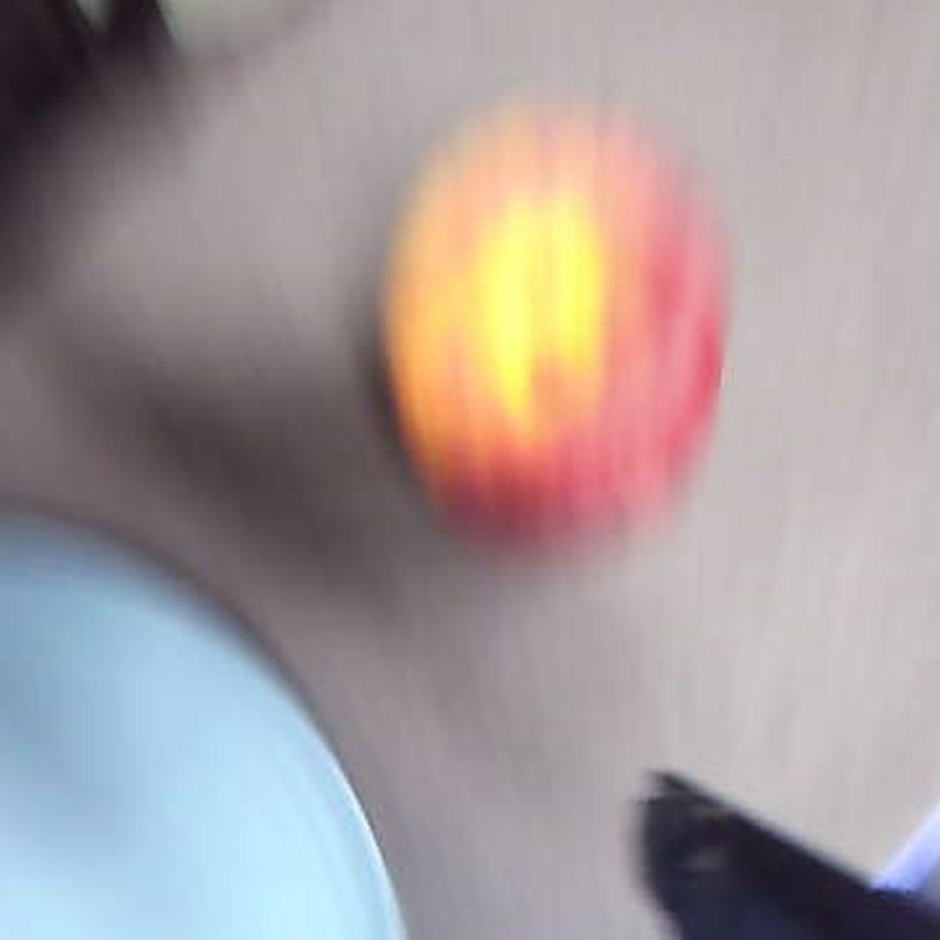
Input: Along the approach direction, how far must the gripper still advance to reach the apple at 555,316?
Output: ~12.2 cm
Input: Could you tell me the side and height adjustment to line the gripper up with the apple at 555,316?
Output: Right: 5.0 cm, then up: 3.8 cm
